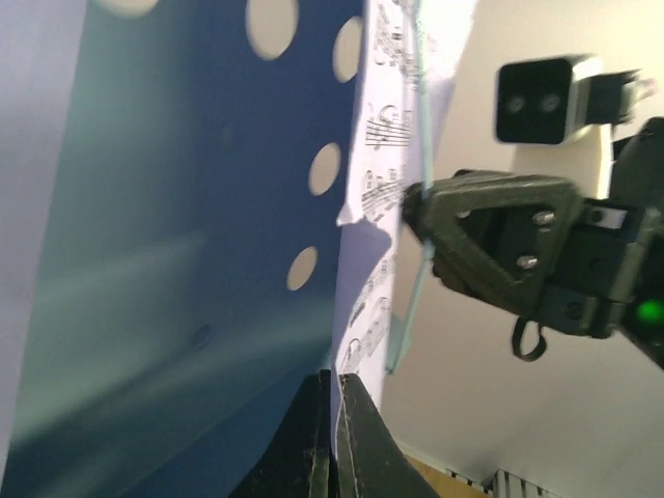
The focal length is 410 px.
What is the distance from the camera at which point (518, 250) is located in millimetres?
188

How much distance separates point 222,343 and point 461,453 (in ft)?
2.491

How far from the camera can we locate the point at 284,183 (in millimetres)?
138

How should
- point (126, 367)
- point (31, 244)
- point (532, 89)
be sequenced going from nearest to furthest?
point (31, 244), point (126, 367), point (532, 89)

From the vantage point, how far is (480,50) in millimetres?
525

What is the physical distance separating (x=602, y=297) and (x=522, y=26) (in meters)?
0.460

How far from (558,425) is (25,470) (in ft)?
2.594

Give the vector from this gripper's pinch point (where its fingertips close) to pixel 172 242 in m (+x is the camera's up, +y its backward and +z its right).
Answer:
(0.037, -0.008, -0.041)

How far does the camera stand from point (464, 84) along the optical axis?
1.787 ft

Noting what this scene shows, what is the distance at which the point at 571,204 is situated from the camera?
0.597 feet

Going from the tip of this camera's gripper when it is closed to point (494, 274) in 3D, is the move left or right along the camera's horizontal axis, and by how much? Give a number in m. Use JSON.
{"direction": "right", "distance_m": 0.071}

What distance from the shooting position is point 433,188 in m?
0.159

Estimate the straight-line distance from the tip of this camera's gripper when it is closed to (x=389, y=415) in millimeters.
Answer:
730

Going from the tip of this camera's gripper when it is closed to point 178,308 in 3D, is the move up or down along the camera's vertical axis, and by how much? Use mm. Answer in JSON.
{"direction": "up", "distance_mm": 19}

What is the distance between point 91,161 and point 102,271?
24mm

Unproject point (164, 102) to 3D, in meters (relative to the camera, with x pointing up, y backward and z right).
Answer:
(0.033, -0.088, -0.036)

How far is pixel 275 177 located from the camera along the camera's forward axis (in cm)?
13.3

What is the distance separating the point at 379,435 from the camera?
2.50 inches

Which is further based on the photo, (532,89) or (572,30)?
(572,30)

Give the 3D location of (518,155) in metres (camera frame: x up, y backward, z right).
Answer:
(0.054, -0.220, 0.102)

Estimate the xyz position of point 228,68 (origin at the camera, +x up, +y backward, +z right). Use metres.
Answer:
(0.046, -0.101, -0.025)

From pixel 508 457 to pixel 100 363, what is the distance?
81.9cm

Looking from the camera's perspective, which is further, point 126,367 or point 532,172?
point 532,172

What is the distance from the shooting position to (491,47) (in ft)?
1.711

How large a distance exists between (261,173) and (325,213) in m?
0.048

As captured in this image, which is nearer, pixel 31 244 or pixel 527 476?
pixel 31 244

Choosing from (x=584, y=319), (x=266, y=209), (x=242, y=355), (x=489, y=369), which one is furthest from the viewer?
(x=489, y=369)
